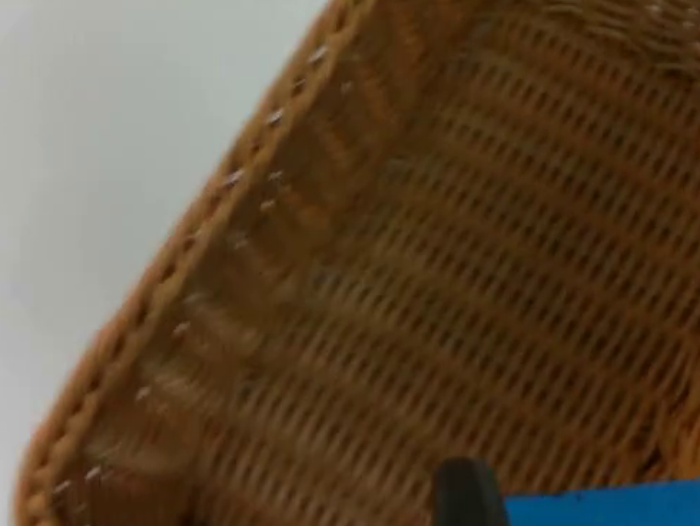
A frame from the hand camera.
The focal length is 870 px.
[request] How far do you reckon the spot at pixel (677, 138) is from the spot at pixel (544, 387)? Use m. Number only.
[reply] 0.107
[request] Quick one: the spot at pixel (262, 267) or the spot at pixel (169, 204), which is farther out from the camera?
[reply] spot at pixel (169, 204)
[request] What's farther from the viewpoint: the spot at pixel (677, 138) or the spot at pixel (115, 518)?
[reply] spot at pixel (677, 138)
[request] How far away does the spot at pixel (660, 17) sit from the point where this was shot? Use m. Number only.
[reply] 0.325
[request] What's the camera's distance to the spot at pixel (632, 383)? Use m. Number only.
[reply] 0.296
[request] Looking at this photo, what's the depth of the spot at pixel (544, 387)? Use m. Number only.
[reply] 0.295
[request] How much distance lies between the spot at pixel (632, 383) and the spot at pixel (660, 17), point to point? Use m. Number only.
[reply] 0.135
